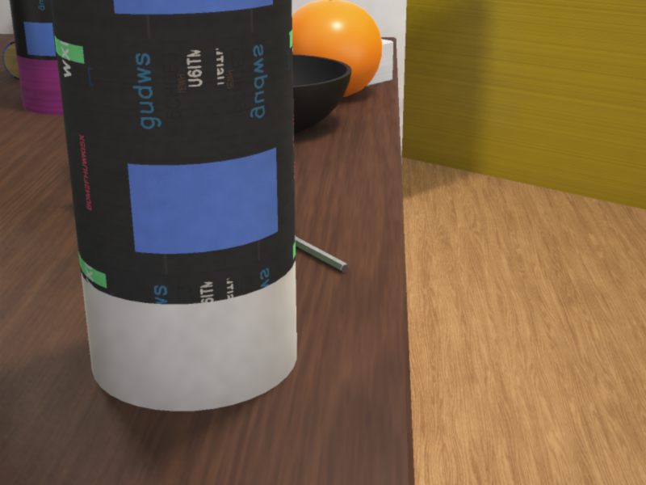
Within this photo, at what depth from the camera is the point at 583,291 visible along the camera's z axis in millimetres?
2530

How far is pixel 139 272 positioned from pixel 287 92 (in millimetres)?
75

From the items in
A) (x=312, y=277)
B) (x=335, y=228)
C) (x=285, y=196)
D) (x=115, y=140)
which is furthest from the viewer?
(x=335, y=228)

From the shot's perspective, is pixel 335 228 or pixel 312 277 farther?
pixel 335 228

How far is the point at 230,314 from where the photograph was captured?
305 millimetres

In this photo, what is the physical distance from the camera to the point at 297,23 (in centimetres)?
69.0

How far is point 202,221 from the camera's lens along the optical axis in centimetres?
28.9

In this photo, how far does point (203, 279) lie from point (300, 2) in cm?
74.3

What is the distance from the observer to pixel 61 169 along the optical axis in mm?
560

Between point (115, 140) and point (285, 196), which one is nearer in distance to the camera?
point (115, 140)

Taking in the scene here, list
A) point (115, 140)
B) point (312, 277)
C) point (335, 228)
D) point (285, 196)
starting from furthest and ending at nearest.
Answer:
point (335, 228)
point (312, 277)
point (285, 196)
point (115, 140)

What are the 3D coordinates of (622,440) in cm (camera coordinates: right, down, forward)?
(60.5, 39.9, 188.2)

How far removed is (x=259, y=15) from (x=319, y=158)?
30.2 cm

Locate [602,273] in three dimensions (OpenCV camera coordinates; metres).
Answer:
(0.793, 0.088, 2.638)

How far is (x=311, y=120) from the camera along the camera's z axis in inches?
24.16

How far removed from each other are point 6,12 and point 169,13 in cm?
83.0

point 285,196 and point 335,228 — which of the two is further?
point 335,228

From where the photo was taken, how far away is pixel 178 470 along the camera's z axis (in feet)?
0.93

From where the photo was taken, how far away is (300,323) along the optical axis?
14.68 inches

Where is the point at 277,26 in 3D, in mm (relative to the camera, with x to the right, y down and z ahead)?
(-14, -66, 286)

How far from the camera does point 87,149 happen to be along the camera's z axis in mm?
289

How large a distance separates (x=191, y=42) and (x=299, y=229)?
207 millimetres
